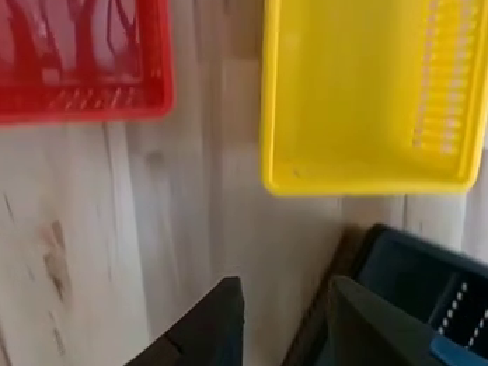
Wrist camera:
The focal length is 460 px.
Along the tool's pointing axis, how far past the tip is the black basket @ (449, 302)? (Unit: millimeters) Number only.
178
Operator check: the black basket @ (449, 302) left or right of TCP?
right
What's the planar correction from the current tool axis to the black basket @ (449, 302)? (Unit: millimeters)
right by 129; down by 109
